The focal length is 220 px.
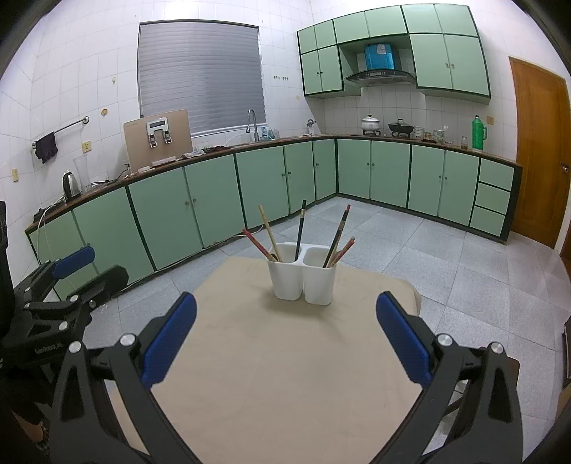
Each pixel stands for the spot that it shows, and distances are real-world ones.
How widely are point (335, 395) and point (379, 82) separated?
9.565 feet

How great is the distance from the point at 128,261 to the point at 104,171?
0.869m

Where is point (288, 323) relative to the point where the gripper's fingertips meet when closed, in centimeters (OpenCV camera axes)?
(0.3, 15.9, 32.4)

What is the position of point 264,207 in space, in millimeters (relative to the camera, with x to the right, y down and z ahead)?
(-205, -247, 2007)

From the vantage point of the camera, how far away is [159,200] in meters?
1.352

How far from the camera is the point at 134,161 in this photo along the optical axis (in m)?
1.297

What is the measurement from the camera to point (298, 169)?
2150mm

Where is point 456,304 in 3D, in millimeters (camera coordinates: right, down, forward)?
(1008, 419, 956)

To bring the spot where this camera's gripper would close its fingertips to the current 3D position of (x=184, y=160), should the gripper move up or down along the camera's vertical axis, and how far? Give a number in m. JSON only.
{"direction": "up", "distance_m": 0.563}

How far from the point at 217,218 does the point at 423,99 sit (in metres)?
2.587

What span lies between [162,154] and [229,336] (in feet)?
5.137

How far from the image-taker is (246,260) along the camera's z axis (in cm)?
69.0

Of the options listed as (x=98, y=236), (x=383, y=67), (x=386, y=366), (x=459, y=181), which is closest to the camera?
(x=386, y=366)

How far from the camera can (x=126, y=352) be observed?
0.059 m

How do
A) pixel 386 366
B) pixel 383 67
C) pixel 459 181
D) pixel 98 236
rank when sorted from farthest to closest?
pixel 383 67 → pixel 459 181 → pixel 98 236 → pixel 386 366

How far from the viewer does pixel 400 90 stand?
1961 millimetres

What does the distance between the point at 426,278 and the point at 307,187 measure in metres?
1.528

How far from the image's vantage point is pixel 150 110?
1.467 meters

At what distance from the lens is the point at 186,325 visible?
0.101m

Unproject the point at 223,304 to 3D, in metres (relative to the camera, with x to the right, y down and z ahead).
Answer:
(-0.159, 0.179, 0.516)

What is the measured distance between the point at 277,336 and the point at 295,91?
9.620 ft

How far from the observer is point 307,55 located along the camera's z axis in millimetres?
2210

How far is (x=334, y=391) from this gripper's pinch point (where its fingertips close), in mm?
300

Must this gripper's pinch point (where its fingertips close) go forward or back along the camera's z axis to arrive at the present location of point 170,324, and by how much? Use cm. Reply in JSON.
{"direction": "back", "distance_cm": 4.3}

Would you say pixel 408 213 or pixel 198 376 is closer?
pixel 198 376

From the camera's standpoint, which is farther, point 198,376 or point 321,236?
point 321,236

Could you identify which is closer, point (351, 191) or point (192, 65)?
point (192, 65)
